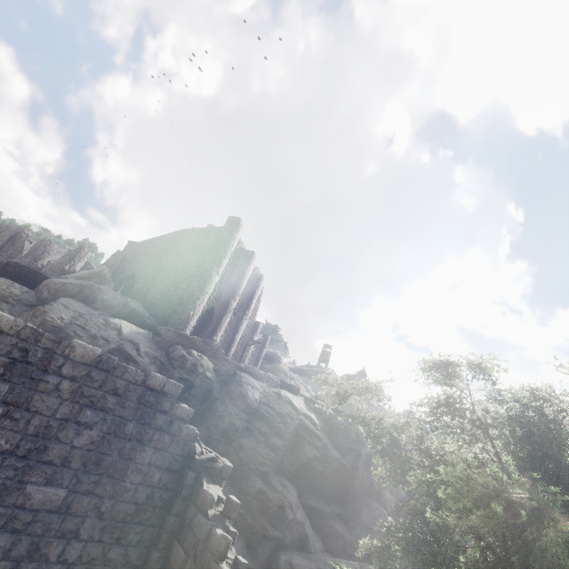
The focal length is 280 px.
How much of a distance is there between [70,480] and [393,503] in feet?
66.8

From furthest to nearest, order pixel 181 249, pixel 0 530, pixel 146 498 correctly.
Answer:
1. pixel 181 249
2. pixel 146 498
3. pixel 0 530

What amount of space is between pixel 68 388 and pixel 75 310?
10.5 m

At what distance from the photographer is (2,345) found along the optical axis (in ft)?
20.2

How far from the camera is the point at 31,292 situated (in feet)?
54.1

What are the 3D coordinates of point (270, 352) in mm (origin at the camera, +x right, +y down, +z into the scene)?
(-2466, 12170, 50906)

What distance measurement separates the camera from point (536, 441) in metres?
6.61

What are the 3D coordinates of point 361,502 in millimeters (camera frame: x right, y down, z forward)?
(4671, 13258, 17281)

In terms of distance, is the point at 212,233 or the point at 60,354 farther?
the point at 212,233

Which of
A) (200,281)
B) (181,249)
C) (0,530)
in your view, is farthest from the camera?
(181,249)

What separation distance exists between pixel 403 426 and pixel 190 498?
6158mm

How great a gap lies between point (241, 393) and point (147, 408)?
869cm

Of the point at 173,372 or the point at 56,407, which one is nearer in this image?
the point at 56,407

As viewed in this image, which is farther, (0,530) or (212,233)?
(212,233)

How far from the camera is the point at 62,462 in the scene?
21.3 feet

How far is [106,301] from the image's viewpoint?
1773cm

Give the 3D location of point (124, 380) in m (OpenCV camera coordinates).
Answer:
(-4.23, 2.52, 7.51)

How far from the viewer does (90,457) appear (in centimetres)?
684

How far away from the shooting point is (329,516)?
16.2 meters

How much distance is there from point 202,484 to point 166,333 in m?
11.4

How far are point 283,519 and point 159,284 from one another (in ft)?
62.8

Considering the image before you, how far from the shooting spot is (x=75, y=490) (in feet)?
21.5

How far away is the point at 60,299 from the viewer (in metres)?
15.3
